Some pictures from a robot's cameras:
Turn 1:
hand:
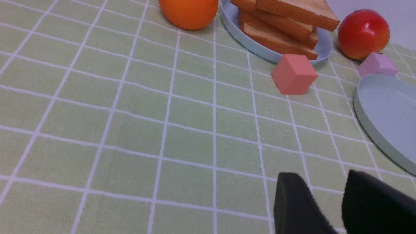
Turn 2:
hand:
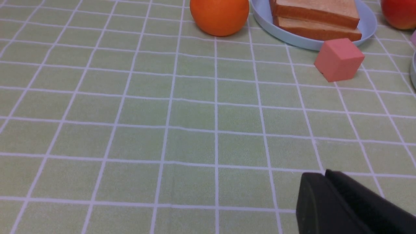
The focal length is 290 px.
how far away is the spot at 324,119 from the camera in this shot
0.303 m
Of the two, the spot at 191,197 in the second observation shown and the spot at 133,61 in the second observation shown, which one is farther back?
the spot at 133,61 in the second observation shown
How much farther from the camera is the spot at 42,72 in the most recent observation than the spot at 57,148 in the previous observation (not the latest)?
0.092 m
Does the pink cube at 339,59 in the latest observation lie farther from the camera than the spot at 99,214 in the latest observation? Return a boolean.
true
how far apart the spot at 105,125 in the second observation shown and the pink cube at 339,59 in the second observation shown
0.255 m
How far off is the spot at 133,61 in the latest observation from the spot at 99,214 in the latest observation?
0.183 m
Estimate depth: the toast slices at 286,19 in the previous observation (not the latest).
0.387 m
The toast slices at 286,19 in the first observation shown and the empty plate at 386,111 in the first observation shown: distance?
0.191 m
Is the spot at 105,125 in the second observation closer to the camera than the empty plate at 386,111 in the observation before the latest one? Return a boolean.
true
